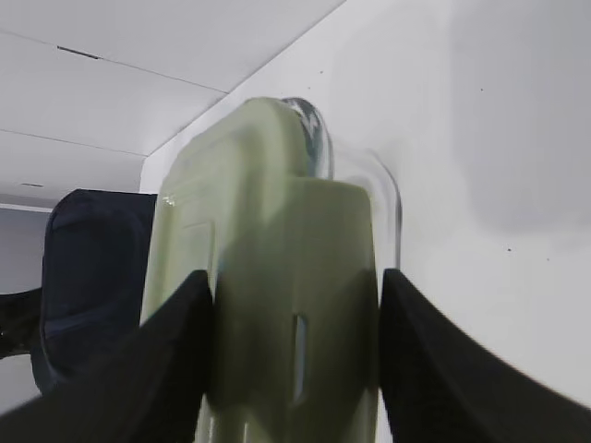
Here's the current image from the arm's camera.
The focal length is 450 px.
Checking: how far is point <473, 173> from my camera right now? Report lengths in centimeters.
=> I'd estimate 26.8 cm.
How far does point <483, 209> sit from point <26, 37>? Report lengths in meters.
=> I get 0.498 m.
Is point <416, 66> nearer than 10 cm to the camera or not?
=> no
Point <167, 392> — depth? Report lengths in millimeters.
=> 78 mm from the camera.
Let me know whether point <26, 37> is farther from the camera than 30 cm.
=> yes
